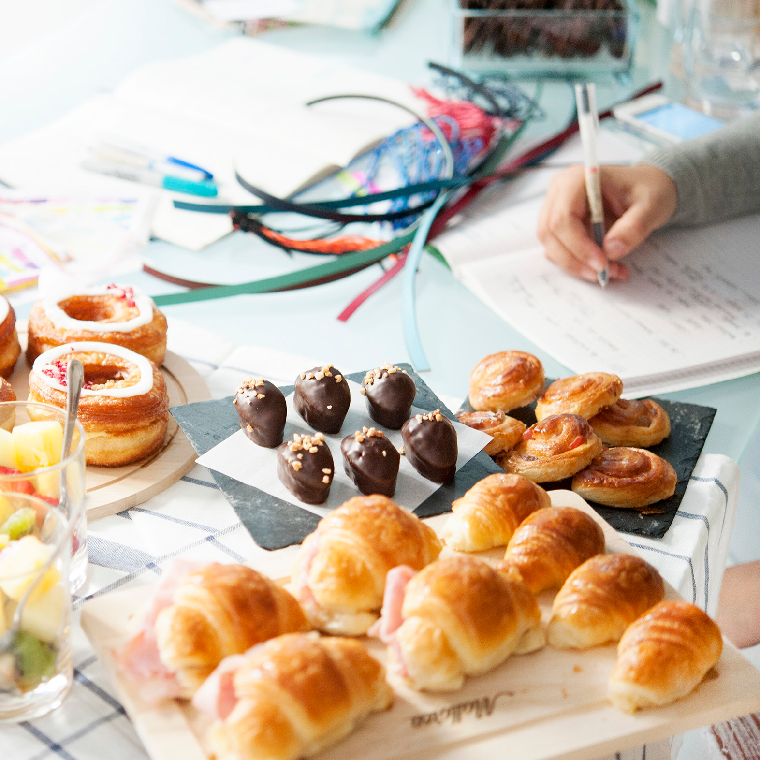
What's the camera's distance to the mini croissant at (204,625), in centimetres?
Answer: Around 56.7 cm.
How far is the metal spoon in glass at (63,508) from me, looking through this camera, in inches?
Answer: Around 24.7 in.
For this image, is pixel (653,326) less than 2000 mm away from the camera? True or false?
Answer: True.
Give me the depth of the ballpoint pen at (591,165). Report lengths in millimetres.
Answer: Around 961 mm.
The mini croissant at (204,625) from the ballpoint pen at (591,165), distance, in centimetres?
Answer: Around 53.1 cm.
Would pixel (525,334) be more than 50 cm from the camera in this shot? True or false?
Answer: True.
